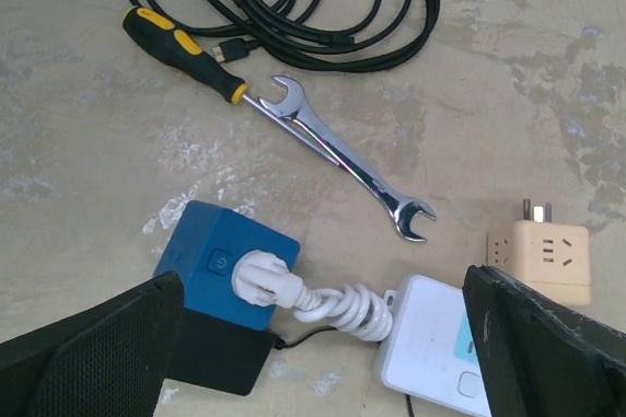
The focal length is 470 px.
Input: With pixel columns counted from the left edge, is the centre column minus the blue box @ x=215, y=235's column positive or negative?
Output: positive
Input: Which way, right or left, would I slide the gripper in a photo edit to move it away from the beige adapter?
Output: left
